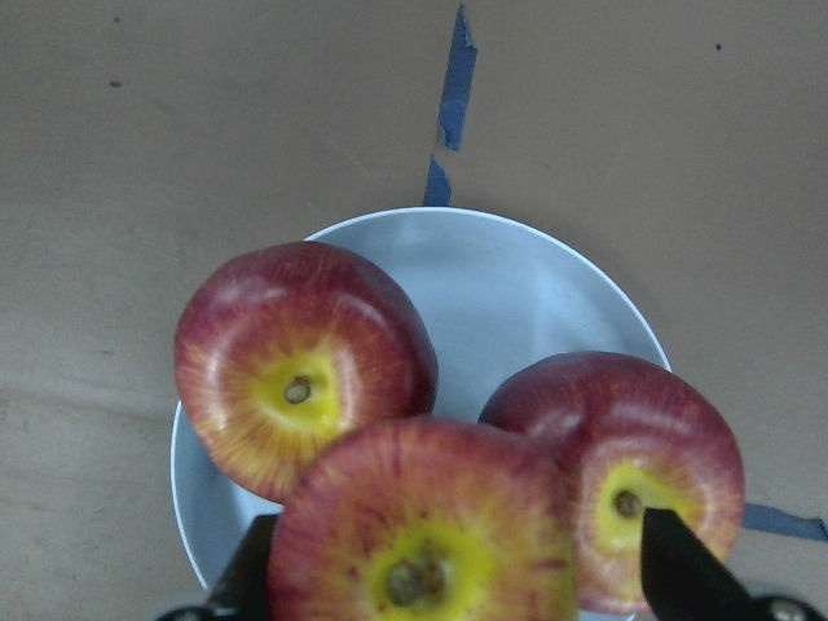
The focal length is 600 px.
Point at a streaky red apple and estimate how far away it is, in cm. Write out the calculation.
Location: (303, 346)
Endpoints: (191, 420), (403, 291)
Size in the image = sqrt((403 - 191)^2 + (420 - 291)^2) = 248 px
Actual size: about 6.8 cm
Distance from the camera = focal length * actual size / size in the image = 600 * 6.8 / 248 = 16.5 cm
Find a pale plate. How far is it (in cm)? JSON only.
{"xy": [505, 296], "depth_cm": 22.4}
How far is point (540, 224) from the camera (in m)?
0.23
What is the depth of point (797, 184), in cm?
22.4
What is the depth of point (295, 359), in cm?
15.8
